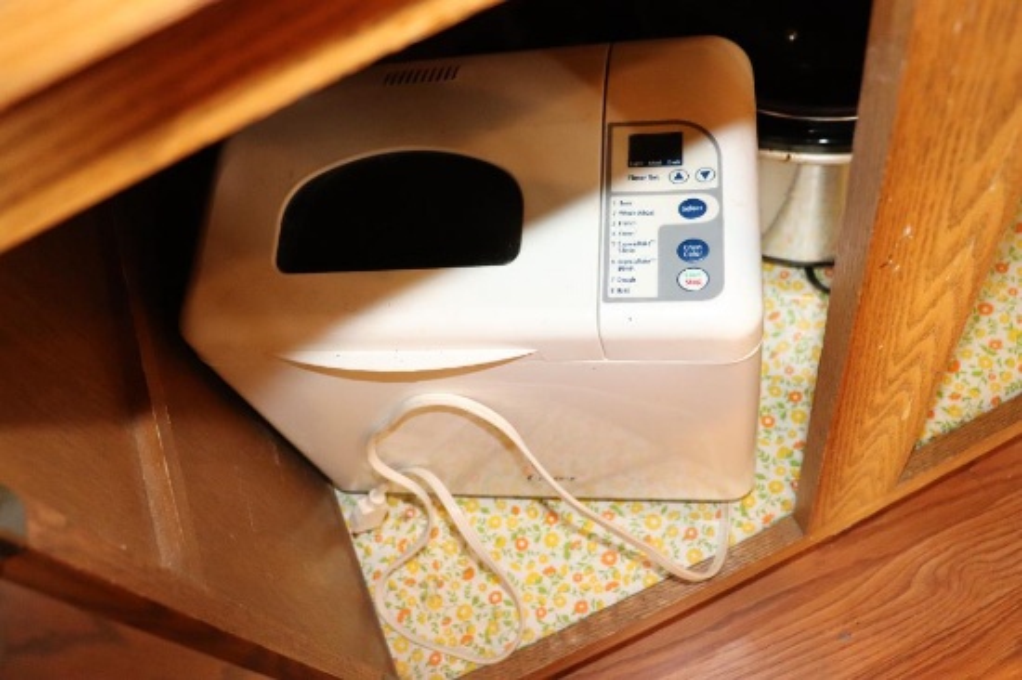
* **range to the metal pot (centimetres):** 117
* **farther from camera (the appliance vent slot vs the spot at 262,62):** appliance vent slot
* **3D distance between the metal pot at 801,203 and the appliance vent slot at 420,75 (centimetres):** 34
